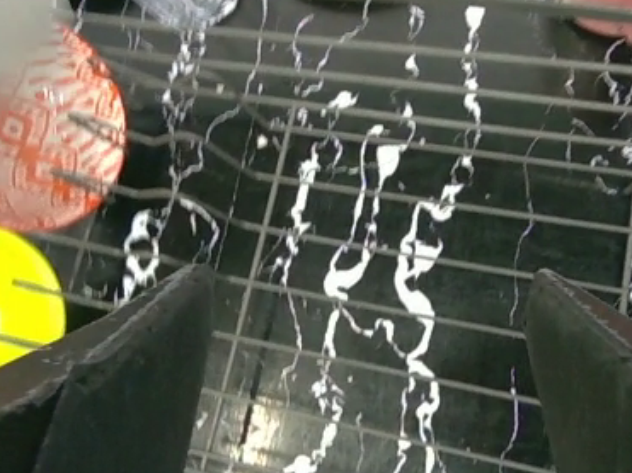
1. I need to know: is the small red-patterned bowl at 31,148 over 30 in from the camera? Answer in JSON.
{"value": false}
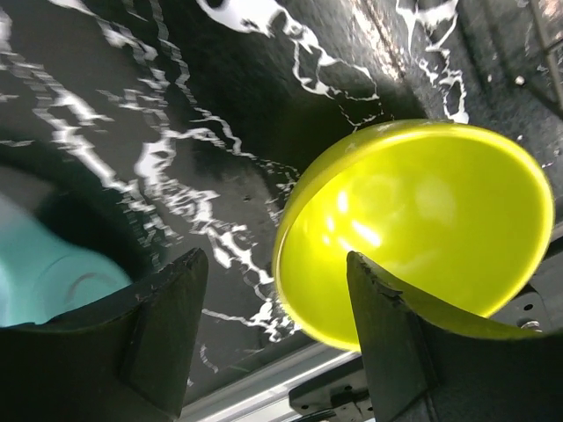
2. I need to know: is the yellow-green bowl at 422,219 over 20 in from the camera? Answer in JSON.
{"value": false}
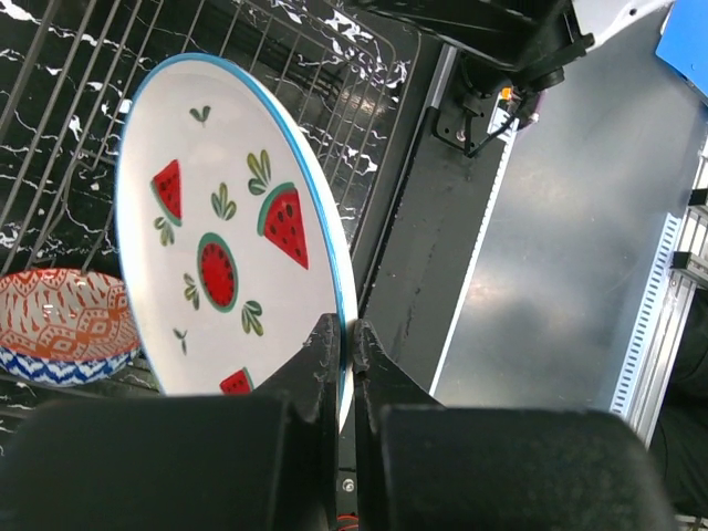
3. I need to know: is point 316,309 over 10 in from the camera? Answer in JSON.
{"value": false}
